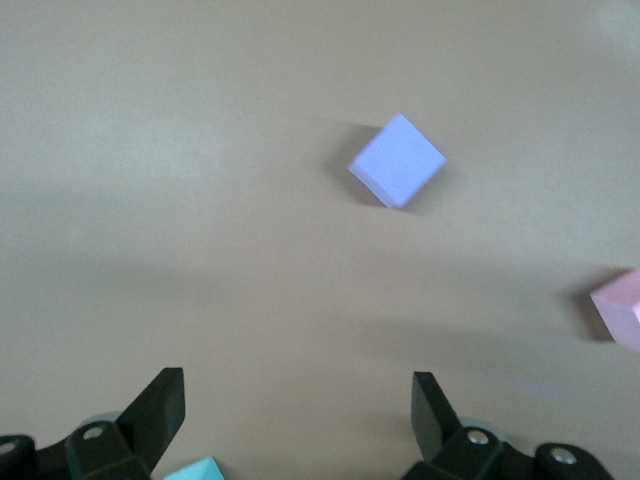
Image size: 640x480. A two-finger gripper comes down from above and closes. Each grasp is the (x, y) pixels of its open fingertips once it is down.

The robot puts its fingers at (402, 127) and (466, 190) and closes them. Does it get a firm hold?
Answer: No

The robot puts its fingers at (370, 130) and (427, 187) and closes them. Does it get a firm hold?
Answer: Yes

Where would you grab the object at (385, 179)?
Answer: [[363, 134], [422, 194]]

